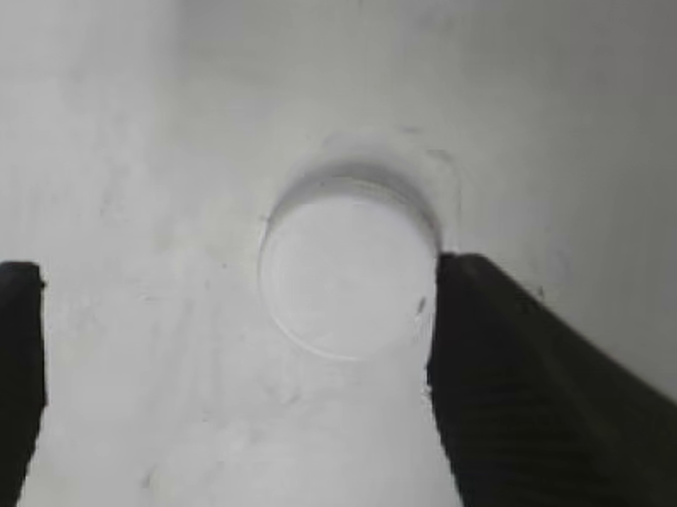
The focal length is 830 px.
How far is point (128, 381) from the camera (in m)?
0.208
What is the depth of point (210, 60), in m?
0.183
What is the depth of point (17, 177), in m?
0.199
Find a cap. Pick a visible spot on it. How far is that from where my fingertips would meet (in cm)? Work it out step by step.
Where the fingertips would meet: pixel (238, 321), depth ≈ 12.1 cm
Cap: pixel (349, 269), depth ≈ 18.9 cm
Ahead = object depth - fingertip depth = 18.9 - 12.1 = 6.8 cm
Right of the fingertips ≈ 2.4 cm
Down from the fingertips ≈ 0.3 cm
Distance = √(ahead² + right² + down²) = √(6.8² + 2.4² + 0.3²) = 7.2 cm
